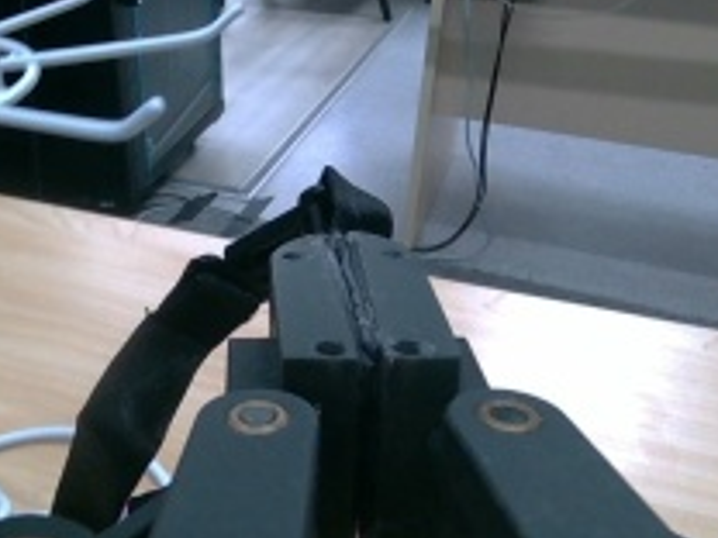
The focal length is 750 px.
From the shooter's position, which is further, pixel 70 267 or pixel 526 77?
pixel 526 77

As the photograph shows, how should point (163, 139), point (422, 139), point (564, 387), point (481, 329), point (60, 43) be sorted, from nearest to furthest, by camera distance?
point (564, 387)
point (481, 329)
point (60, 43)
point (422, 139)
point (163, 139)

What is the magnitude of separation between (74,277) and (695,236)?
5.622ft

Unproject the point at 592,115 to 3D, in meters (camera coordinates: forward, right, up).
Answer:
(1.468, 0.435, 0.291)

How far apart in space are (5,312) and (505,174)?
1.80 meters

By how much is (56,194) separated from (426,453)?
1692 mm

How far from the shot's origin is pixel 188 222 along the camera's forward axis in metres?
1.76

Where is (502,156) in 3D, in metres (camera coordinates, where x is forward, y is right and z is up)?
(2.170, 0.398, 0.318)

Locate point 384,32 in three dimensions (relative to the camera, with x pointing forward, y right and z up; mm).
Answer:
(3049, 98, 957)

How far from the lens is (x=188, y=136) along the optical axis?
201.2cm

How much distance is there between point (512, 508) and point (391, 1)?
360.8 cm

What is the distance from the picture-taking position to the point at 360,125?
2270mm

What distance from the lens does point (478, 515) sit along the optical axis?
0.07 meters

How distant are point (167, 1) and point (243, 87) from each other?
80.1 centimetres

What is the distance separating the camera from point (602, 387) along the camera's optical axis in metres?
0.41

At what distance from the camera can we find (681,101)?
4.674 feet

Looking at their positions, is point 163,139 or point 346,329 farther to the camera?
point 163,139

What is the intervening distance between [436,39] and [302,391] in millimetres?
1449

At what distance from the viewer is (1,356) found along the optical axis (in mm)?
389

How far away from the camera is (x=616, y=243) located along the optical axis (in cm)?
181.3

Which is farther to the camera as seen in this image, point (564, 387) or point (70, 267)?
point (70, 267)

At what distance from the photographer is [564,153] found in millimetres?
2206

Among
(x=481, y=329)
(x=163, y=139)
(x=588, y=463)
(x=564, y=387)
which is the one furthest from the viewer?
(x=163, y=139)
